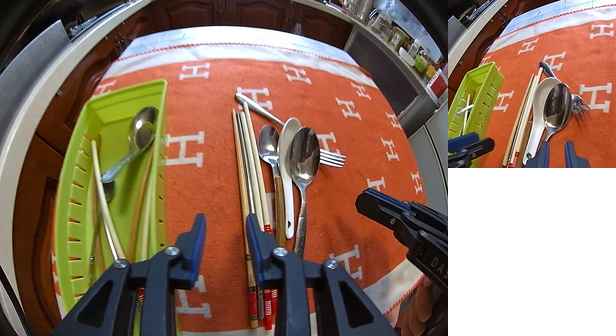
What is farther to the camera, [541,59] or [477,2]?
[477,2]

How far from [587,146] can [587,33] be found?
8.36 inches

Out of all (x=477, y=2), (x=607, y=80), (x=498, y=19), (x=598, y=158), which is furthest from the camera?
(x=477, y=2)

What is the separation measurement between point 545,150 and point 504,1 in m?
0.713

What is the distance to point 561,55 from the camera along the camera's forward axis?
0.885 ft

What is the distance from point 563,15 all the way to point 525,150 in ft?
1.109

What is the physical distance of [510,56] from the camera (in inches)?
14.75

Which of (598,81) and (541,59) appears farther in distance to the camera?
(541,59)

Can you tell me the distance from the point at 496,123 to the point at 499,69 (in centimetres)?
15.0

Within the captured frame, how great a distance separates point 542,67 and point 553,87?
87 mm

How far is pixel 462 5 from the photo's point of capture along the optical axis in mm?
667

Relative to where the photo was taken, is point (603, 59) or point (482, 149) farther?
point (603, 59)

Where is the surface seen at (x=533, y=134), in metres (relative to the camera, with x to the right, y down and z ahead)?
(0.001, 0.067, 0.191)

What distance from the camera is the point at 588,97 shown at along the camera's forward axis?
7.42 inches

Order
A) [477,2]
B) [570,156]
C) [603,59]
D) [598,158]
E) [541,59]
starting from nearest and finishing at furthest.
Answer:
[570,156] < [598,158] < [603,59] < [541,59] < [477,2]

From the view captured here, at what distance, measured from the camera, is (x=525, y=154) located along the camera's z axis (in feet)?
0.590

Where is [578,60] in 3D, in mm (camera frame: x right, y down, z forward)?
(76, -40, 238)

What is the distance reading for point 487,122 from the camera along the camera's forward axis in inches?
10.75

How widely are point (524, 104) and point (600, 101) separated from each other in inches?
4.80

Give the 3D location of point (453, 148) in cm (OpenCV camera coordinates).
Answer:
(-11.2, 8.3, 17.3)

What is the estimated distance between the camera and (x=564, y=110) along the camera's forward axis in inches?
7.14

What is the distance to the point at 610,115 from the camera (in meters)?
0.157

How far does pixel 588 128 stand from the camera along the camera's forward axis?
0.163 m
